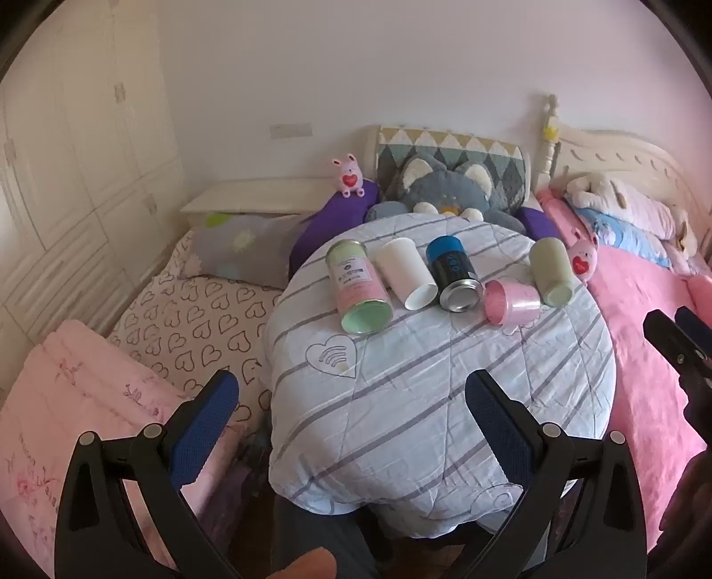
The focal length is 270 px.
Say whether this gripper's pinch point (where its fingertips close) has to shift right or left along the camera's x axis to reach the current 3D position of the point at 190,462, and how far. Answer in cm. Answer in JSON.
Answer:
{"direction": "left", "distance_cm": 5.0}

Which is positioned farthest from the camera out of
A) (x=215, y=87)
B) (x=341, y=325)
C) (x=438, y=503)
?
(x=215, y=87)

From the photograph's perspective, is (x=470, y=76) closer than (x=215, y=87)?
Yes

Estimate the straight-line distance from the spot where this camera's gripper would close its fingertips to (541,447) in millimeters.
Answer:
94

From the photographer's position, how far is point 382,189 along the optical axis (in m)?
1.117

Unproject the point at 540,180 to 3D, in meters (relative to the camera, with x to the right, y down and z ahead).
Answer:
(0.907, -0.537, 0.993)

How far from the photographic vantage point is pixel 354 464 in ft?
0.784

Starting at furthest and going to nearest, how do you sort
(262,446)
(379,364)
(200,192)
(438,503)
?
(200,192) > (262,446) > (379,364) > (438,503)

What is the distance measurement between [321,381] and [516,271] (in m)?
0.381

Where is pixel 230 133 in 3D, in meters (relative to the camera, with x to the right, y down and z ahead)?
(-0.722, -0.966, 1.346)

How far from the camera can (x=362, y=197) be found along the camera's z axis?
99.1 centimetres

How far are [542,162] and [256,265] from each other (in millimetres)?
1383

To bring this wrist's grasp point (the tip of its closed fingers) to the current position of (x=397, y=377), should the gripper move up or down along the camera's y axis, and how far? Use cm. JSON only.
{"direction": "down", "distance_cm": 6.2}

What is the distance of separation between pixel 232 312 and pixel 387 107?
1138mm

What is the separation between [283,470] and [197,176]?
6.461 ft

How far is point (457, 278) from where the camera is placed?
0.340 meters

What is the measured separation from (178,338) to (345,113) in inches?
49.39

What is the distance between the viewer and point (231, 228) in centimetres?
112.4

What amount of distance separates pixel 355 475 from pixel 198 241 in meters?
1.245

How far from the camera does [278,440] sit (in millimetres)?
311

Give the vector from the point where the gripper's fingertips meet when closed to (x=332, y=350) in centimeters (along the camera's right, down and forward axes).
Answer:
(-2.1, 3.6, 20.3)

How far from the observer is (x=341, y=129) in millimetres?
1206

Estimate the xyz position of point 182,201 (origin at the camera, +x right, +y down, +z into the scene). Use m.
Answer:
(-1.219, -0.667, 1.654)

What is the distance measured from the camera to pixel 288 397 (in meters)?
0.303

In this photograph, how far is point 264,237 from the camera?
106.2cm

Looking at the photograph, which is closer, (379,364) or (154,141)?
(379,364)

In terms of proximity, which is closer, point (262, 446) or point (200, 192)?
point (262, 446)
